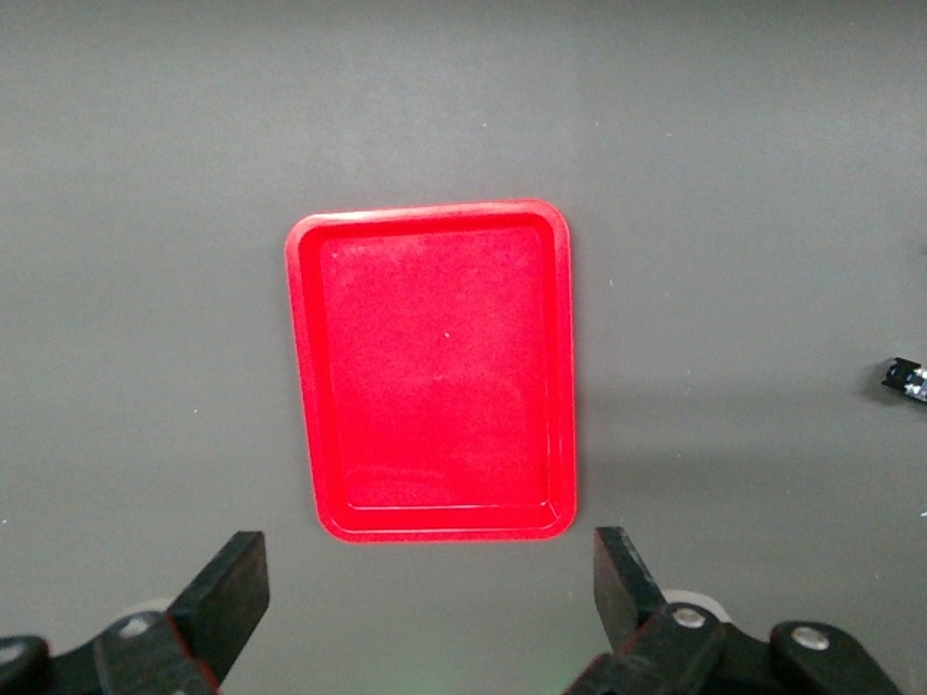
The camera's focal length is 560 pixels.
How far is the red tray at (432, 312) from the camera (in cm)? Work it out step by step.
Actual size ≈ 33.0 cm
Opposite edges: (425, 207), (440, 539)
Apparent size = sqrt((440 - 425)^2 + (539 - 207)^2) = 332 px
Depth = focal length * actual size / apparent size = 560 * 33.0 / 332 = 55.7 cm
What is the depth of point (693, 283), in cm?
53.3
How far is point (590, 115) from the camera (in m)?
0.51
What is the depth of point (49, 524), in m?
0.64
